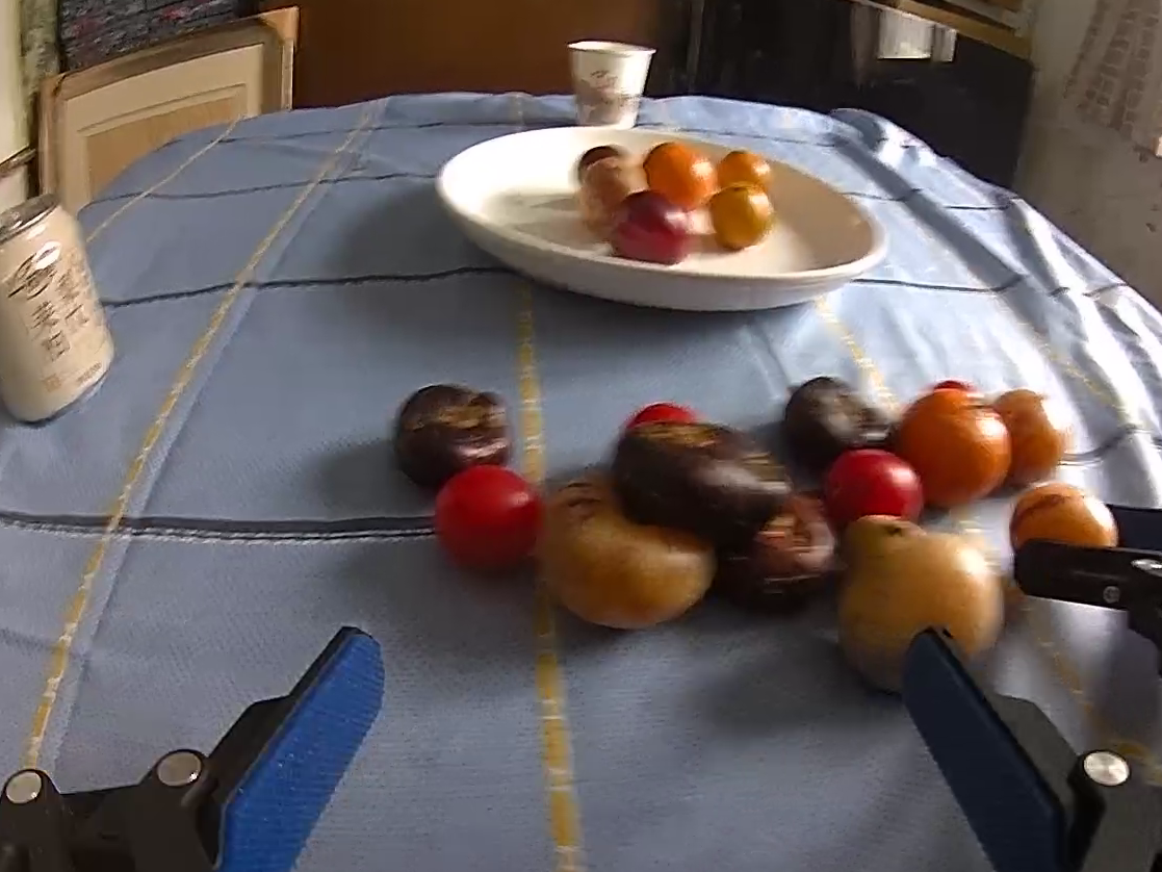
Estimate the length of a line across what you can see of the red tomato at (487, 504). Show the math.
Real span ≈ 2.9 cm
Endpoints: (487, 465), (487, 568)
Span in the image = 568 - 465 = 103 px
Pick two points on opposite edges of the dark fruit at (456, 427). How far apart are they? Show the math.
Real span ≈ 3.9 cm
Endpoints: (395, 451), (505, 409)
Span in the image = √((505 - 395)² + (451 - 409)²) = 118 px
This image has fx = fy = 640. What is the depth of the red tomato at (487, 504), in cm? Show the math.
Distance from the camera = focal length × real span / span in the image = 640 × 2.9 / 103 = 18.0 cm
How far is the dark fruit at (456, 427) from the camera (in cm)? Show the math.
Distance from the camera = focal length × real span / span in the image = 640 × 3.9 / 118 = 21.2 cm
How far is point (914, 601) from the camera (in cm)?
14.8
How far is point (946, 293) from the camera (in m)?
0.378
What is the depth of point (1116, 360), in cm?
35.1
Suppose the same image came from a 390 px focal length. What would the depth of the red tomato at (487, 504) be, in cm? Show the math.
Distance from the camera = focal length × real span / span in the image = 390 × 2.9 / 103 = 11.0 cm
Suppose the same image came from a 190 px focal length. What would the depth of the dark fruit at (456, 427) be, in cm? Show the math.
Distance from the camera = focal length × real span / span in the image = 190 × 3.9 / 118 = 6.3 cm
